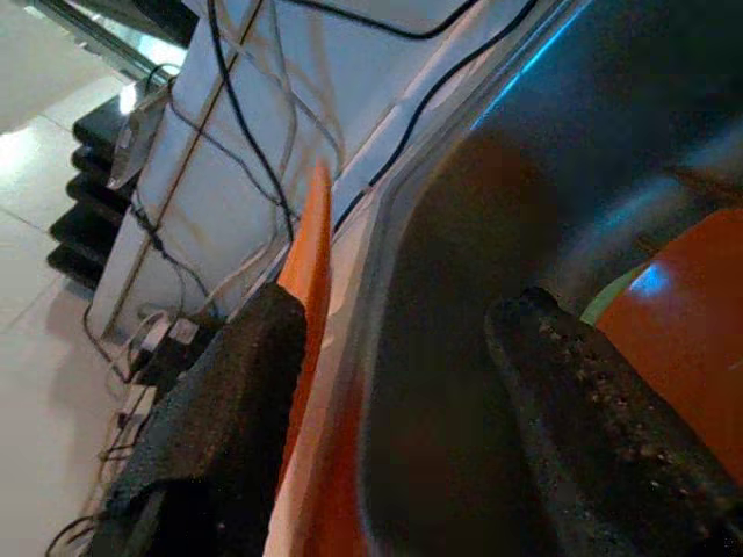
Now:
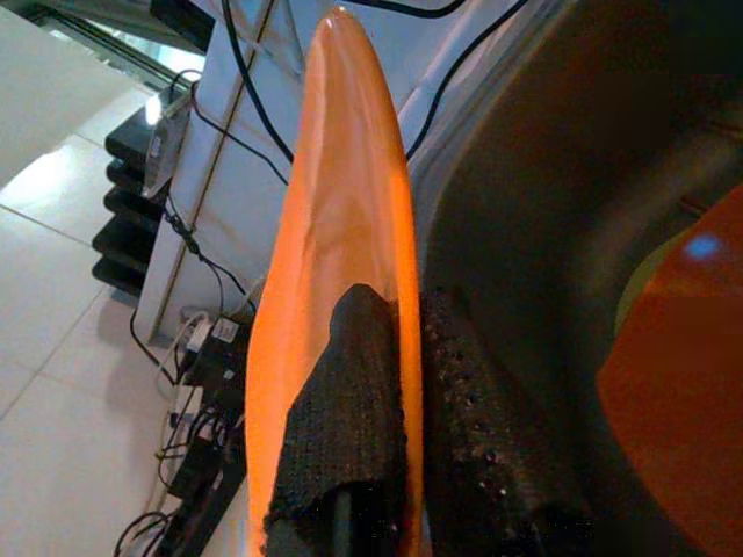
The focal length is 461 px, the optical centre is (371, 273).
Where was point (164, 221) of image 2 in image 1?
[128, 214]
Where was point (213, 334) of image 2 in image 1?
[170, 334]
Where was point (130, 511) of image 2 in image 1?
[65, 514]
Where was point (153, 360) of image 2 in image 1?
[105, 357]
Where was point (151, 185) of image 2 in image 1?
[118, 176]
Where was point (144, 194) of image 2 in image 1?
[110, 185]
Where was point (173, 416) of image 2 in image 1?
[121, 416]
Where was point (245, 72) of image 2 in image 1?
[225, 73]
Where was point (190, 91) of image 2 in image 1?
[168, 85]
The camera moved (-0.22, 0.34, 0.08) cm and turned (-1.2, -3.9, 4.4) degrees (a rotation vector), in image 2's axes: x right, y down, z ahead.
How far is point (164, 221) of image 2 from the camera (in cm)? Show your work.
Same point in image 1: (128, 214)
Lens distortion: small
Without the rotation = (128, 214) rotated by (1.2, 3.9, -4.4) degrees = (162, 223)
Shift in x = 162 - 164 = -2 px, too small to triangulate
Depth ≈ 62.5 cm
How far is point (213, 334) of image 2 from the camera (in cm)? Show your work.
Same point in image 1: (170, 334)
Lens distortion: small
Without the rotation = (170, 334) rotated by (1.2, 3.9, -4.4) degrees = (211, 336)
Shift in x = 211 - 213 = -2 px, too small to triangulate
Depth ≈ 72.8 cm
